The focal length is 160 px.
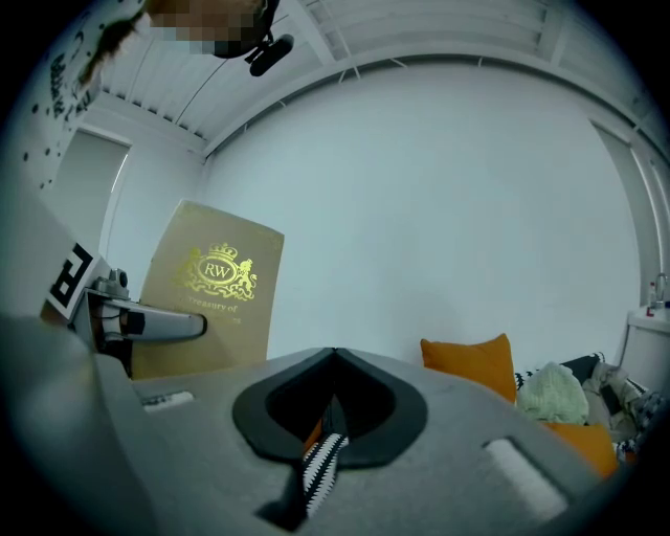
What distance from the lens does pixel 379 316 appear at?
0.631 m

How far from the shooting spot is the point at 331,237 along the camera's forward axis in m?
0.751

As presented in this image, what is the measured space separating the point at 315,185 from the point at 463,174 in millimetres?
735

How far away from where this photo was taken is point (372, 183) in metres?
0.691

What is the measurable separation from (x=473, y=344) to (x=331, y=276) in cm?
63.9

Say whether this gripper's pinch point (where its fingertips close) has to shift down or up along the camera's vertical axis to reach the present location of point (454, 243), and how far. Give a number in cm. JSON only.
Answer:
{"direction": "up", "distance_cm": 16.0}

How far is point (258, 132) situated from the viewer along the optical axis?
1163 mm

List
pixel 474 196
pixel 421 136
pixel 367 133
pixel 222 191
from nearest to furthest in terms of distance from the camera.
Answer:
pixel 474 196
pixel 421 136
pixel 367 133
pixel 222 191

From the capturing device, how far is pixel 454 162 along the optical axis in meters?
0.540

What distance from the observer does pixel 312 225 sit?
31.43 inches

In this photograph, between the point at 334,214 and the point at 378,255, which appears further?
the point at 334,214

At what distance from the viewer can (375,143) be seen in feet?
2.295

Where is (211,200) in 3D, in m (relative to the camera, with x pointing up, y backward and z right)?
(0.726, -1.318, -1.291)

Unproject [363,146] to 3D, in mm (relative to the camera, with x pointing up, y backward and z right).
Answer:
(673, -724, 146)

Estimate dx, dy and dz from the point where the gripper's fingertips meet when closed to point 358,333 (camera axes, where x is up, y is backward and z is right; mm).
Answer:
(-220, -551, 101)

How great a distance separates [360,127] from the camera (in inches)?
29.18

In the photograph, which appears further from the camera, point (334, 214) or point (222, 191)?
point (222, 191)

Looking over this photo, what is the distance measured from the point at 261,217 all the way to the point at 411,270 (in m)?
0.948

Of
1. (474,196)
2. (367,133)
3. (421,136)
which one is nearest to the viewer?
(474,196)

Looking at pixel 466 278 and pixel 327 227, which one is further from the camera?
pixel 327 227

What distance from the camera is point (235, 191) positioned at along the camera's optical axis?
114.8 centimetres

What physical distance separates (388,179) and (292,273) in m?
0.667

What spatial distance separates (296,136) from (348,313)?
123.3 centimetres

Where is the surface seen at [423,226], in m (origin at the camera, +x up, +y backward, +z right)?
(0.180, -0.592, 0.355)

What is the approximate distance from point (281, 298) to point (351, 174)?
75.7 cm

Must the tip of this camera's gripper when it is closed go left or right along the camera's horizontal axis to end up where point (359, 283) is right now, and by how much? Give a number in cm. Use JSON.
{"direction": "right", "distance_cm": 10.5}

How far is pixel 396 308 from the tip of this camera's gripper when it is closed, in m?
0.568
